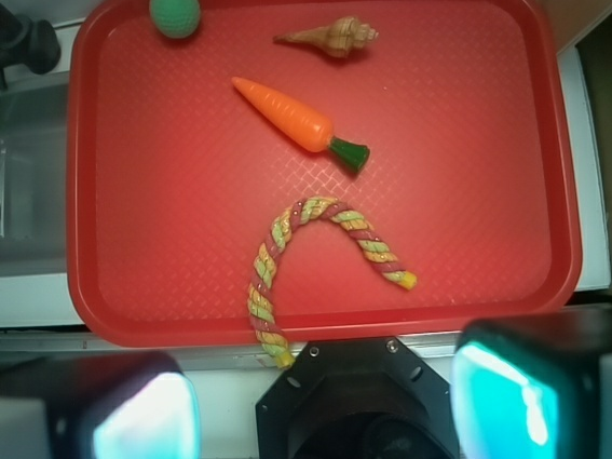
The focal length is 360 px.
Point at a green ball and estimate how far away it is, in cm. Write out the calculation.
Location: (174, 10)
Edge pixels: (150, 11), (200, 11)
Size in the image = 200 - 150 = 50 px
Physical size ≈ 3.9 cm
Depth = focal length * physical size / size in the image = 360 * 3.9 / 50 = 28.1 cm
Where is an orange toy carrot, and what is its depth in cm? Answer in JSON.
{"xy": [295, 120], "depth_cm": 27.5}
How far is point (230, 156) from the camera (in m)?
0.286
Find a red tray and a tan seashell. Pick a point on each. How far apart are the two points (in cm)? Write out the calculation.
Red tray: at (540, 177), depth ≈ 28.8 cm
Tan seashell: at (331, 34), depth ≈ 27.1 cm
Difference across the image ≈ 20.4 cm
Depth difference = 28.8 - 27.1 = 1.7 cm
Distance = sqrt(difference across the image^2 + depth difference^2) = sqrt(20.4^2 + 1.7^2) = 20.5 cm
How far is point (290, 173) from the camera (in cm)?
28.6
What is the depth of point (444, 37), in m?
0.296
